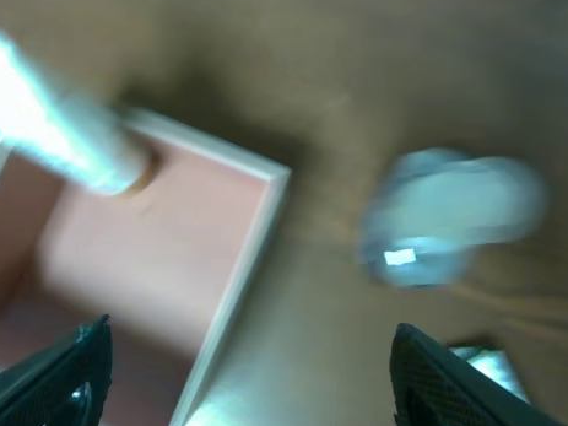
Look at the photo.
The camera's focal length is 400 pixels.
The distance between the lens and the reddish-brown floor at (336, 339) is 321 mm.
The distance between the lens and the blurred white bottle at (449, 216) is 196 mm.
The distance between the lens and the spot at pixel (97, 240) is 332 mm.
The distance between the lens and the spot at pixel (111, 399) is 284 mm.
